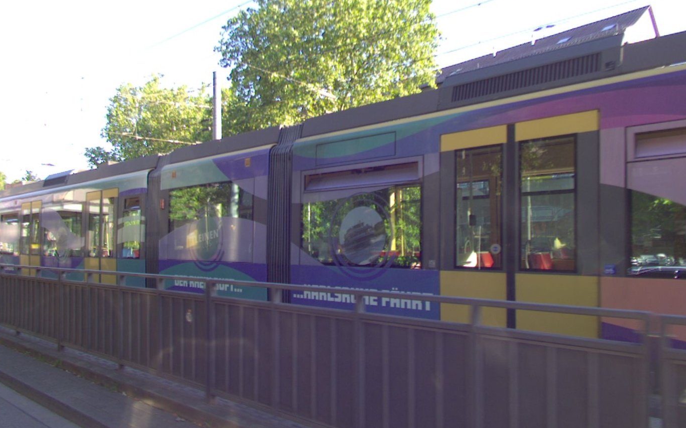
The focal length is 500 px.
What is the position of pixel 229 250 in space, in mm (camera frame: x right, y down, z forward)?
(-1774, 553, 7656)

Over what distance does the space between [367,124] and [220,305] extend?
3674 millimetres

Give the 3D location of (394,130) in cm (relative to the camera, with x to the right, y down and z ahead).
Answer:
(59, -94, 591)

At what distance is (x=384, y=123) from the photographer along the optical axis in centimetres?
603

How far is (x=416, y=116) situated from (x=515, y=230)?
66.0 inches

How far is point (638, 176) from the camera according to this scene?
438cm

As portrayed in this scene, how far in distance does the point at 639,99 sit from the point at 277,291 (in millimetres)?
4700

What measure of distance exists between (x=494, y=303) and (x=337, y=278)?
200cm

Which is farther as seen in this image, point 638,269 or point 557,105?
point 557,105

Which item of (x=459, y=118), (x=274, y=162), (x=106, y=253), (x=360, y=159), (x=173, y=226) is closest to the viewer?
(x=459, y=118)

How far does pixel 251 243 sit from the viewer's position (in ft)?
24.1

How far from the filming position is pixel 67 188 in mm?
11692

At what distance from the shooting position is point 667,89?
4.31 m

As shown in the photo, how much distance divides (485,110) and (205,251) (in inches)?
193

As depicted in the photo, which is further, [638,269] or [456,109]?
[456,109]

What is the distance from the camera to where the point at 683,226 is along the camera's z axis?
420 centimetres

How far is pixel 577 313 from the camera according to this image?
181 inches

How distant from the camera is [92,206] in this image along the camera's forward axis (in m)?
10.5

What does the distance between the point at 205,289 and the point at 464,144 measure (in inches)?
190

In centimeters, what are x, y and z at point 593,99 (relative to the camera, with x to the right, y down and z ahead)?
(219, -98, 461)

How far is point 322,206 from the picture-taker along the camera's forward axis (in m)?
6.63

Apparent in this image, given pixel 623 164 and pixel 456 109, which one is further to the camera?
pixel 456 109

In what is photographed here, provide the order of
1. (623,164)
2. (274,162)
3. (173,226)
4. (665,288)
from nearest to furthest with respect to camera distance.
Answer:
(665,288) → (623,164) → (274,162) → (173,226)
